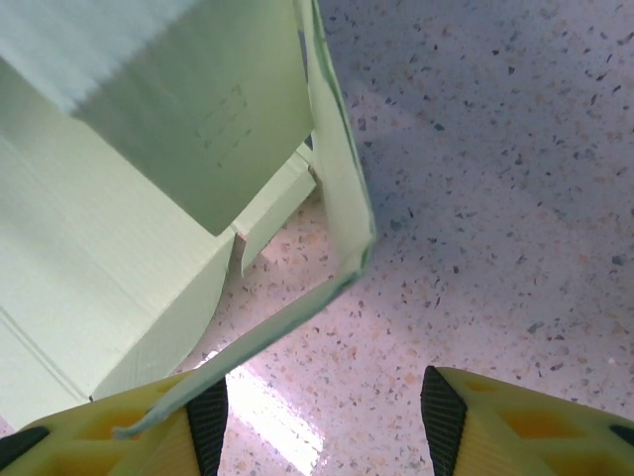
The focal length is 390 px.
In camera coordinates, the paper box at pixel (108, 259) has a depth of 167 mm.
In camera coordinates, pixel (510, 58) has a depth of 136 mm.
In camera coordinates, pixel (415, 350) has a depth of 148 mm.
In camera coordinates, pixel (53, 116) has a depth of 167 mm.
